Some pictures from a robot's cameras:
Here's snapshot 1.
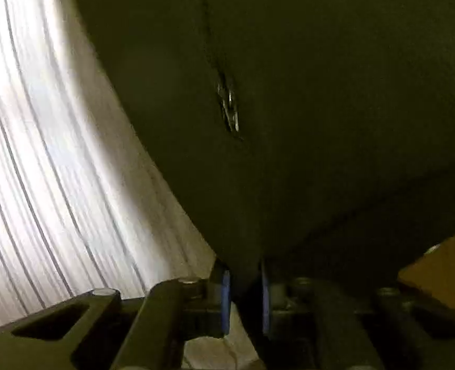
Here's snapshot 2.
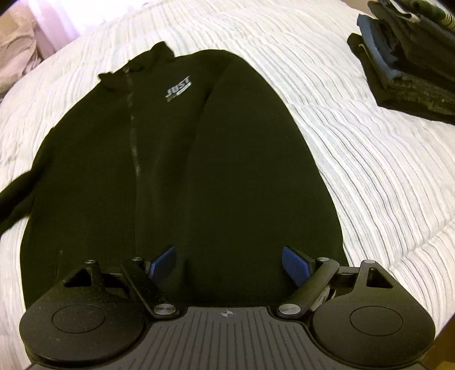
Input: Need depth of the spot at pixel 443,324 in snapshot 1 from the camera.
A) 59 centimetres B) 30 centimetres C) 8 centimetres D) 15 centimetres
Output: C)
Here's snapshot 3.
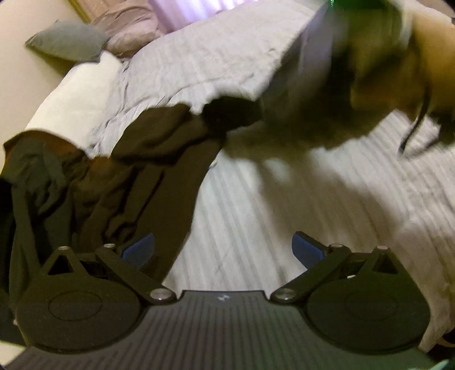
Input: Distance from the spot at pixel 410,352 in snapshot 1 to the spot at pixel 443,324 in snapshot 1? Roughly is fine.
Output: 2 centimetres
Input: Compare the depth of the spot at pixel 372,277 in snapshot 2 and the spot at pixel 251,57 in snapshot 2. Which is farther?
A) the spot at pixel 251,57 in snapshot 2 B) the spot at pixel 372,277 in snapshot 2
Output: A)
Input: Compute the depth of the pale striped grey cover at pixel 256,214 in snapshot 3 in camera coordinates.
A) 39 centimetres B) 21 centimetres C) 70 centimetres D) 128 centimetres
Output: B)
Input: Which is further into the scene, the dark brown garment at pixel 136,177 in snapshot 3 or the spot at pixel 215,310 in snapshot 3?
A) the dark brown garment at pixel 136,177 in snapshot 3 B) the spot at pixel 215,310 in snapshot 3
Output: A)
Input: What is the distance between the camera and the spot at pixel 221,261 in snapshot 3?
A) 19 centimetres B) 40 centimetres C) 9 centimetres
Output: A)
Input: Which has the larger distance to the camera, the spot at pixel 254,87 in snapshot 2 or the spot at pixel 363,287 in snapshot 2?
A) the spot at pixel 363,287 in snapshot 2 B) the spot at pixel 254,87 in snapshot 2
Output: B)
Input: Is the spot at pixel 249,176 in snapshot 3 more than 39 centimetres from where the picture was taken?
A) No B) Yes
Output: A)
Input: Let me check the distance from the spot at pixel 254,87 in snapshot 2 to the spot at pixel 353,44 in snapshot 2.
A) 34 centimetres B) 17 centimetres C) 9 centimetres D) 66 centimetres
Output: A)
